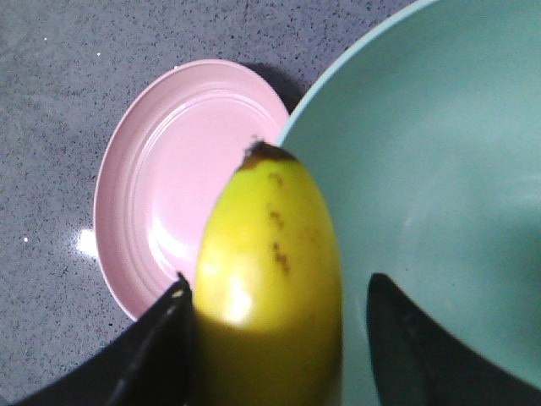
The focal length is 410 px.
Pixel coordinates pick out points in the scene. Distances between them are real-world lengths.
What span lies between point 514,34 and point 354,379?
6.14 inches

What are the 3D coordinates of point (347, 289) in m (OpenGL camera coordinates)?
(0.038, -0.049, -0.214)

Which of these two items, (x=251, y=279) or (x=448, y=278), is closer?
(x=251, y=279)

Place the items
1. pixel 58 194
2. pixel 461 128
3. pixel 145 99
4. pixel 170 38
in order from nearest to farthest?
pixel 461 128 → pixel 145 99 → pixel 170 38 → pixel 58 194

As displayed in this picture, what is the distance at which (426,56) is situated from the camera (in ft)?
0.553

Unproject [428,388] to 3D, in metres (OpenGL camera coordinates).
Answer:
(0.024, -0.031, -0.066)

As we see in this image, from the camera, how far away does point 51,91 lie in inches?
19.25

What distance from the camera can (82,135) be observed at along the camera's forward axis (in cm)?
43.6

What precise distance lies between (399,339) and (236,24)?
0.313 metres

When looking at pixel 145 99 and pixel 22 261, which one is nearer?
pixel 145 99

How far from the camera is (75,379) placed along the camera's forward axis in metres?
0.071

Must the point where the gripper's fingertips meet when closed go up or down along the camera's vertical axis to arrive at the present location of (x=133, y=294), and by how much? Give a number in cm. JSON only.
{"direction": "down", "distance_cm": 4.7}

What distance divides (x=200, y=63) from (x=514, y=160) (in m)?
0.221

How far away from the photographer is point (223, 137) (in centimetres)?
31.8

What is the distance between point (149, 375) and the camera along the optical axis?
2.99 inches

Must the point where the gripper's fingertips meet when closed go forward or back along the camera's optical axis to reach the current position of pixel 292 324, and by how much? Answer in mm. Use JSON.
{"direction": "back", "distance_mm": 26}

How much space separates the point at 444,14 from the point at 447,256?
0.117m

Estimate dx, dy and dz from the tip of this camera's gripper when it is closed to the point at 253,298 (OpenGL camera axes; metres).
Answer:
(-0.005, 0.009, 0.025)

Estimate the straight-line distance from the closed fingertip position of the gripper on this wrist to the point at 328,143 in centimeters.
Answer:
10.3

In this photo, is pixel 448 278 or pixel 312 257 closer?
pixel 312 257

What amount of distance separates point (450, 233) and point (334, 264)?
13.3 cm

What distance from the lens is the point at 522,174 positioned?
0.649 feet

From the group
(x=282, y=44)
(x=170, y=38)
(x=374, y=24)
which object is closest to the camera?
(x=374, y=24)

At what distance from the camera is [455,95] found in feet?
0.608

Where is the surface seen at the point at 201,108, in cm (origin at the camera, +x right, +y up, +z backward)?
(-5.8, 6.9, -33.2)

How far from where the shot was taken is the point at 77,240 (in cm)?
40.7

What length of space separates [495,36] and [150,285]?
0.932 ft
